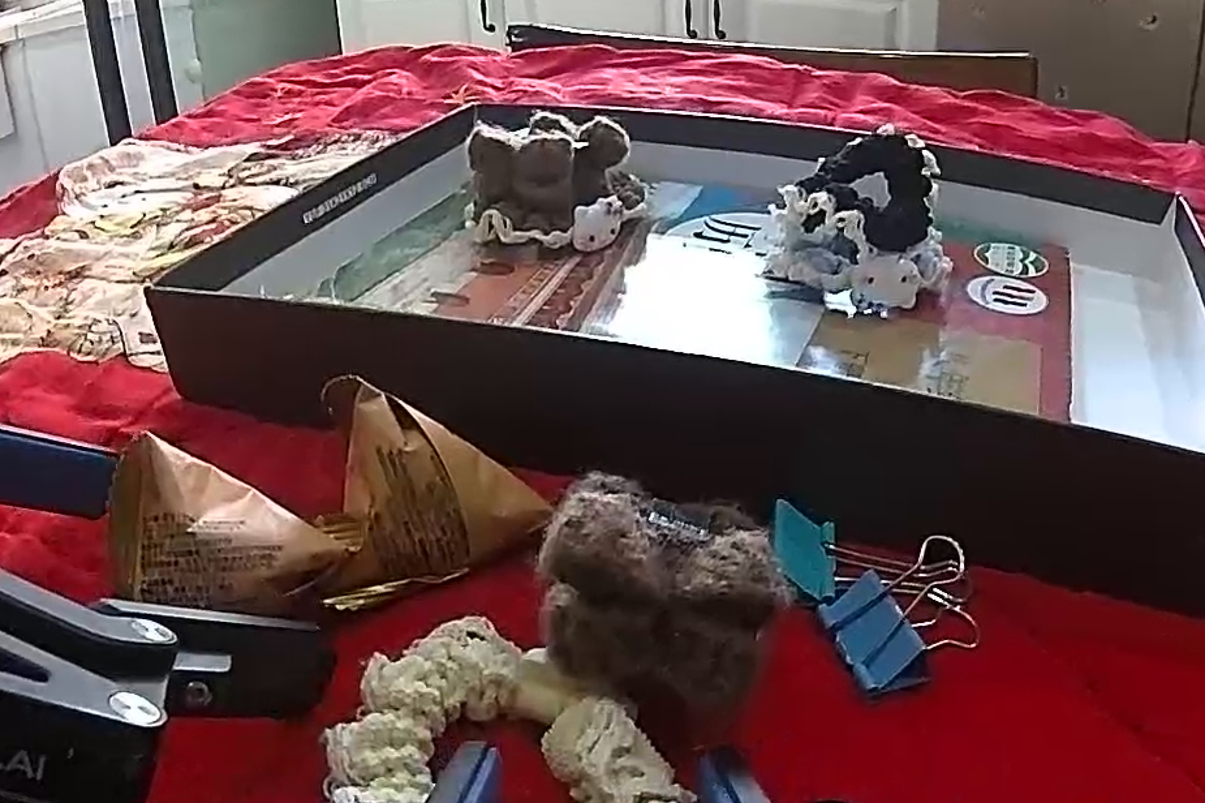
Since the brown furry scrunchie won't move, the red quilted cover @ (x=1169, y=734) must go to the left in the image to meet it.
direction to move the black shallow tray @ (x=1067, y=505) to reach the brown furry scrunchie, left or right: left
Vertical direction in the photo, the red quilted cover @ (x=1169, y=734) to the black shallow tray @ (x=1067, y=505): up.
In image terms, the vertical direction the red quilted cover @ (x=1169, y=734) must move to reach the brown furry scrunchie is up.
